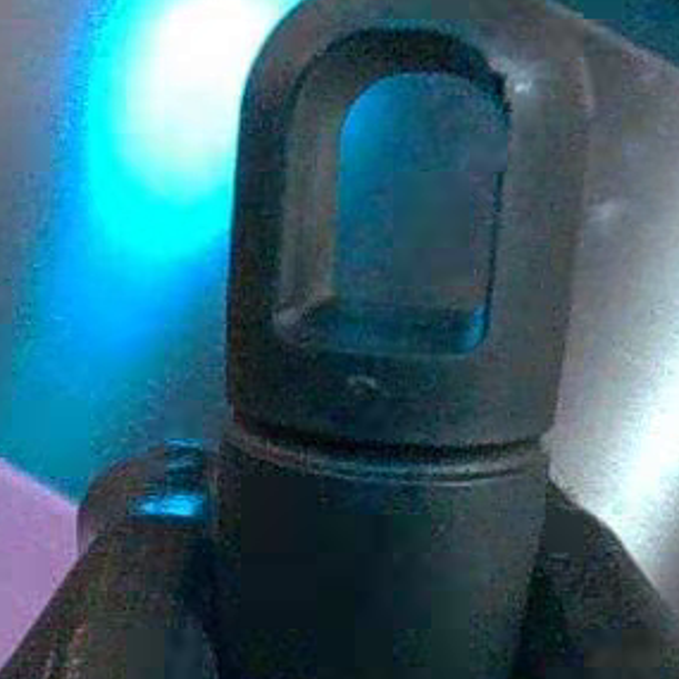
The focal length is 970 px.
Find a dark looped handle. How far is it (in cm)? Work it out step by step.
Location: (401, 377)
Edge pixels: (235, 196), (580, 219)
Apparent size = sqrt((580 - 235)^2 + (219 - 196)^2) = 346 px
Real size ≈ 2.3 cm
Depth = focal length * real size / apparent size = 970 * 2.3 / 346 = 6.4 cm
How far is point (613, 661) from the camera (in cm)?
6.2
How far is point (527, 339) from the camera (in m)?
0.062
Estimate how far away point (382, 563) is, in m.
0.062
